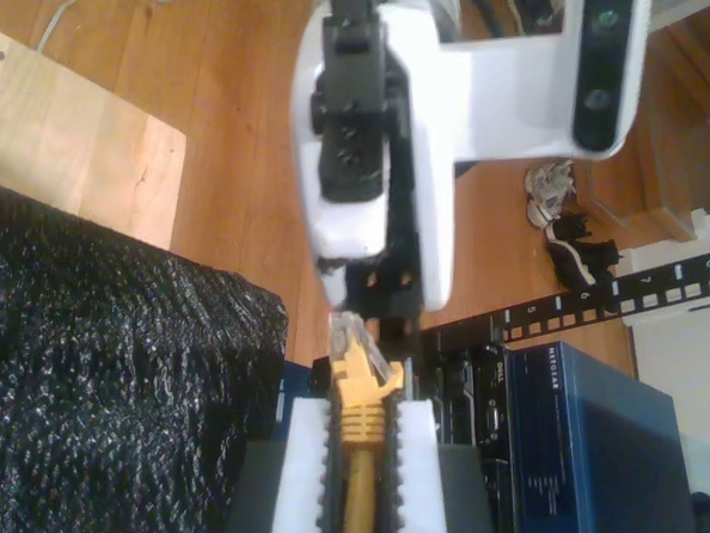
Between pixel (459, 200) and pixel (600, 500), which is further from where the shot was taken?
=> pixel (459, 200)
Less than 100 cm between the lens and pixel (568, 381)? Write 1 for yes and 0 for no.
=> 1
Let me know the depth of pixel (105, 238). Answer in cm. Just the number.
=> 51.9
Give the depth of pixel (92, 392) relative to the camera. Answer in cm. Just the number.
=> 48.6
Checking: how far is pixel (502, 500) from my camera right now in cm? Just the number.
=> 51.1
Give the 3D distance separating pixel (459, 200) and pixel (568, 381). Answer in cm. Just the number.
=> 216.9
